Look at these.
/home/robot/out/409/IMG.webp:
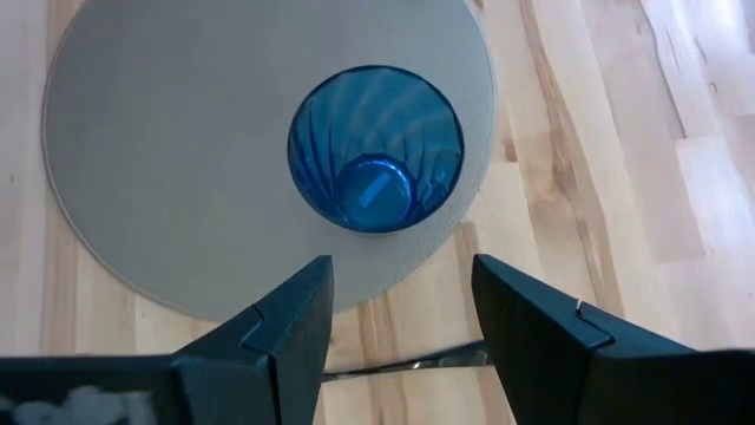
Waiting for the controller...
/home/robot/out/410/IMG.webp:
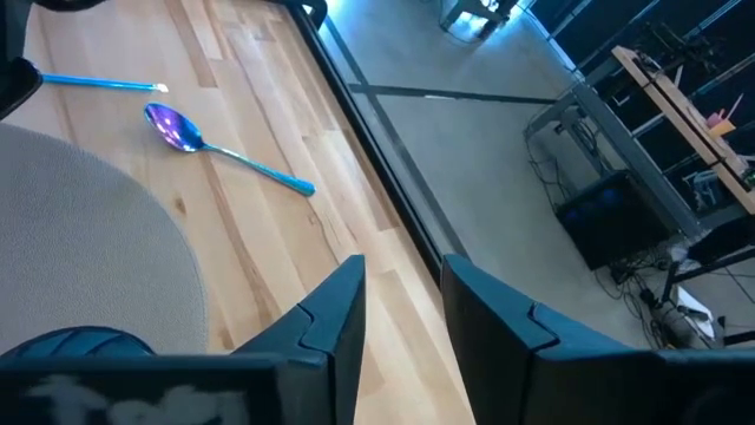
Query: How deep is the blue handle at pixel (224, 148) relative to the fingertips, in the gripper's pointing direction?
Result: approx. 34.8 cm
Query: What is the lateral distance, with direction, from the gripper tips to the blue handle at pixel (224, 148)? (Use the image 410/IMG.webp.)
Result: left: 18.8 cm
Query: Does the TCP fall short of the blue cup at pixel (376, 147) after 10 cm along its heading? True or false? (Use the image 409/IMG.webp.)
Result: true
